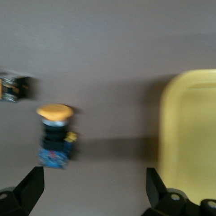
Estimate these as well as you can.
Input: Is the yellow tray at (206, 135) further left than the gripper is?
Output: no
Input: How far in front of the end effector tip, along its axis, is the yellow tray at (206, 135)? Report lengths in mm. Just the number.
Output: 64
